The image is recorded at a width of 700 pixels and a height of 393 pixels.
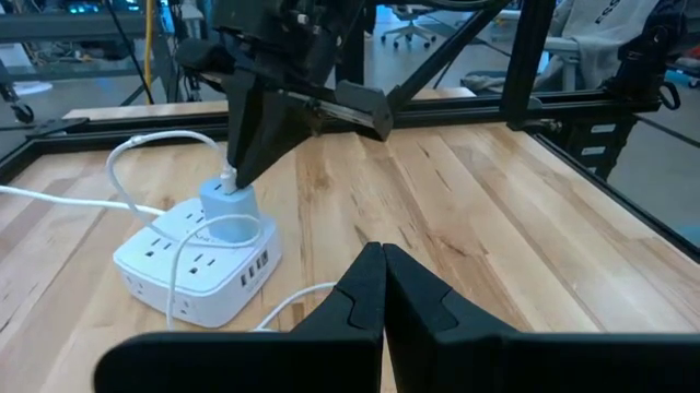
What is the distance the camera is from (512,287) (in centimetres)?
31.1

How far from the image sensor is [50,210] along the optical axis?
0.404 metres

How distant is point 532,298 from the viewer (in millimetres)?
301

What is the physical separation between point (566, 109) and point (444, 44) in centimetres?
25.2

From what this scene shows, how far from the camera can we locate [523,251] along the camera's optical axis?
348mm

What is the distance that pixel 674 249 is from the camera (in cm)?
34.7

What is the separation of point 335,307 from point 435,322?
1.8cm

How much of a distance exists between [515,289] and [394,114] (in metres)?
0.352

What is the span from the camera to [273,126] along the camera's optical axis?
26.9 cm

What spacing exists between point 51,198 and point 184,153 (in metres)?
0.163

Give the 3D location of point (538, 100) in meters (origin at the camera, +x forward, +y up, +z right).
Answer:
(0.608, 0.171, 0.320)

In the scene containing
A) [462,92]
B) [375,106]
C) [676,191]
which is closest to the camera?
[375,106]

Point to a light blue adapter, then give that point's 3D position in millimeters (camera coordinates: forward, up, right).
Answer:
(229, 207), at (283, -6, -99)

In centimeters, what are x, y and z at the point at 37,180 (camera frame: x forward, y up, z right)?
(45.5, 2.5, -40.9)

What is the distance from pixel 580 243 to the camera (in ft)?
1.168

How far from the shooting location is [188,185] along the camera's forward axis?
448mm

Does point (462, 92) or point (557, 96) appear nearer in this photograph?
point (557, 96)

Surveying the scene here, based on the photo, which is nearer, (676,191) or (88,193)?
(88,193)
